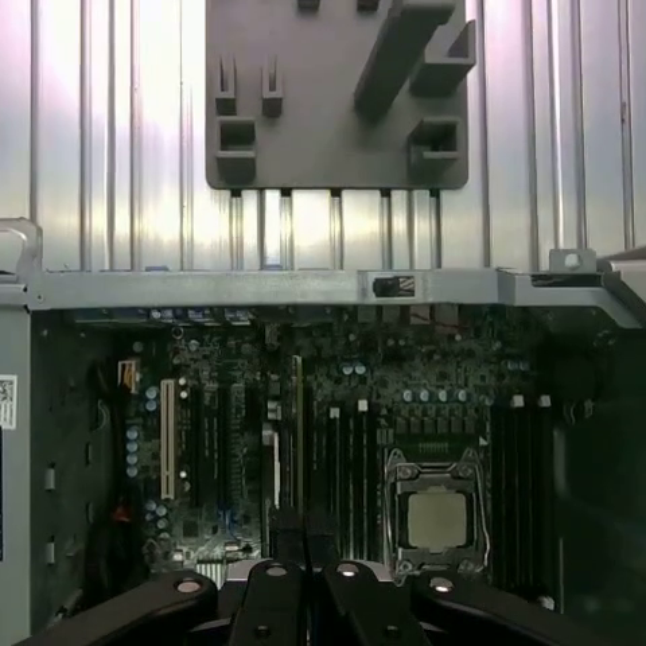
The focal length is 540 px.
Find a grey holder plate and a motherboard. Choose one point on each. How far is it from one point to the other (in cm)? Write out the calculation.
Grey holder plate: pixel (333, 93), depth: about 42.0 cm
Motherboard: pixel (351, 413), depth: about 39.7 cm
Offset in the image plane: about 25.0 cm
Depth offset = 42.0 - 39.7 = 2.3 cm
Distance = sqrt(offset in the image plane^2 + depth offset^2) = sqrt(25.0^2 + 2.3^2) = 25.1 cm
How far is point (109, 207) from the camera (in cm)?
42.1
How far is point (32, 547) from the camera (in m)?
0.26
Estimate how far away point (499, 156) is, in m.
0.43
